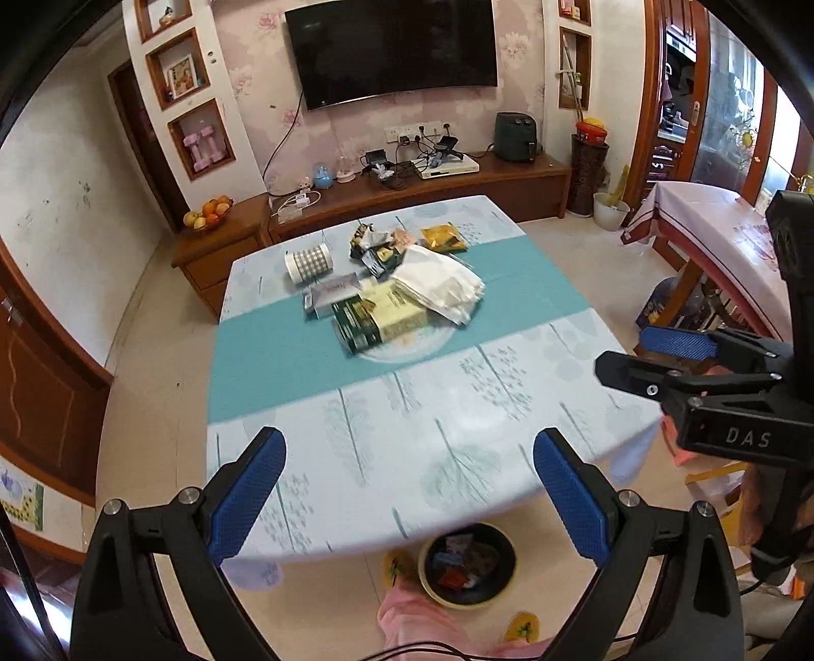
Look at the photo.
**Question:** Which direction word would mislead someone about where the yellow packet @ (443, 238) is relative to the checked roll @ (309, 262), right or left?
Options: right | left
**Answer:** left

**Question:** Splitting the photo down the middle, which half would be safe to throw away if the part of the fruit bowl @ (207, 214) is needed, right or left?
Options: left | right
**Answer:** right

